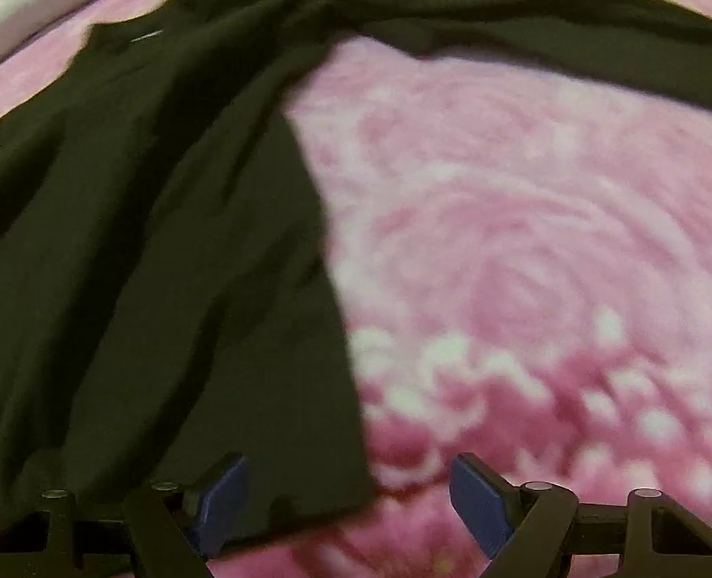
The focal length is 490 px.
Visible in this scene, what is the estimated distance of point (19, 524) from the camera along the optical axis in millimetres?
66

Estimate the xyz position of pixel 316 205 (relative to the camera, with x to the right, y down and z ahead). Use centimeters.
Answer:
(-1.9, -4.2, 24.5)

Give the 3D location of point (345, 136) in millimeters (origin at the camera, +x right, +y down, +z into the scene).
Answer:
(-5, -87, 275)

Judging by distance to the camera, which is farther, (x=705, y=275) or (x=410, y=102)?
(x=410, y=102)

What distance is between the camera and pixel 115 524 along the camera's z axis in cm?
7.4

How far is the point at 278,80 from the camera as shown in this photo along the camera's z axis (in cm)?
32.1

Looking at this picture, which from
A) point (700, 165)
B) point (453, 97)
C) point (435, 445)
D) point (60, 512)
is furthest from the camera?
point (453, 97)

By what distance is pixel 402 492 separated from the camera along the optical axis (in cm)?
15.8

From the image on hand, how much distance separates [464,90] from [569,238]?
0.128 meters

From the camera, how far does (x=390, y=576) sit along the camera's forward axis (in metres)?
0.148

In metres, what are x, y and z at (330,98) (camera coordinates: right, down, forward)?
(-0.015, -0.123, 0.302)

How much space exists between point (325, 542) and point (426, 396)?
2.49 inches

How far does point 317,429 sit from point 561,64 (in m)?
0.254

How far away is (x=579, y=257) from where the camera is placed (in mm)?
190

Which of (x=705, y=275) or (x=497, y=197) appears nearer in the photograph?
(x=705, y=275)

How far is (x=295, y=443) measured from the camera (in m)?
0.178

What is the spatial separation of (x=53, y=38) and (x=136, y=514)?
0.851 m

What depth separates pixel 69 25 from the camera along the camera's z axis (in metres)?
0.636

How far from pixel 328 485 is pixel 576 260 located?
13.1 centimetres

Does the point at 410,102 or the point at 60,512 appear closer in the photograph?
the point at 60,512

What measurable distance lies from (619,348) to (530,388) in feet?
0.126

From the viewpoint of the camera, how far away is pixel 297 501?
165 mm

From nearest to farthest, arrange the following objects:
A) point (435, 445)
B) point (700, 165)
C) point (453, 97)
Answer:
point (435, 445)
point (700, 165)
point (453, 97)
